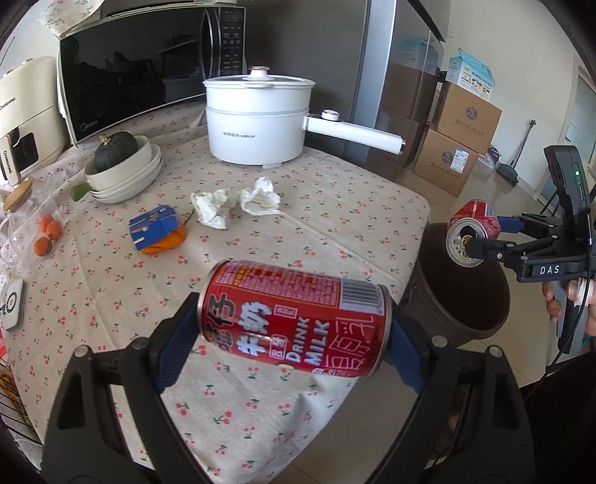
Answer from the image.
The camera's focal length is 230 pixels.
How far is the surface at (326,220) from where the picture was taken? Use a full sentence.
As far as I can tell, the surface at (326,220) is 13.4 inches from the camera.

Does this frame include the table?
Yes.

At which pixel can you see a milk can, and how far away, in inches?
(294,322), 3.4 inches

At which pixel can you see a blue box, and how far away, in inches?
(155,227), 10.0 inches

